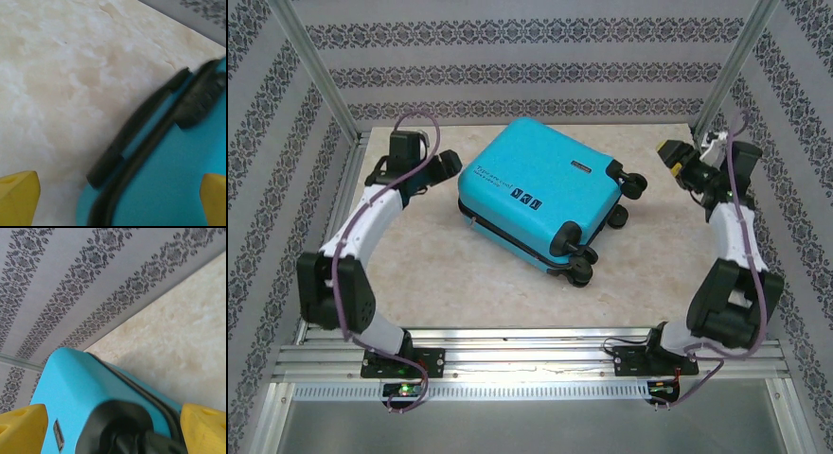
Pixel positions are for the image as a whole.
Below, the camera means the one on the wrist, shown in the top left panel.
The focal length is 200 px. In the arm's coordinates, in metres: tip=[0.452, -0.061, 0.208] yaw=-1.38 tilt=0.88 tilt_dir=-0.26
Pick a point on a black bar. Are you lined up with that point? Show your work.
Black bar: at (134, 133)
Spot straight below the gripper: (48, 176)
Gap right in the picture ≈ 0.072 m
Gap up in the picture ≈ 0.047 m
Picture right, in the arm's axes = (cos(yaw), sin(yaw)) = (cos(-1.38), sin(-1.38)) = (0.190, -0.982)
Picture up, in the arm's axes = (-sin(yaw), cos(yaw)) = (0.982, 0.190)
Move = gap right × picture right + gap up × picture up = 0.072 × (0.190, -0.982) + 0.047 × (0.982, 0.190) = (0.060, -0.062) m
New position = tip + move = (0.452, -0.061) + (0.060, -0.062) = (0.512, -0.123) m
Length of the move = √(0.060² + (-0.062)²) = 0.086 m
Lined up (within 0.02 m)? 0.086 ≥ 0.02, so no
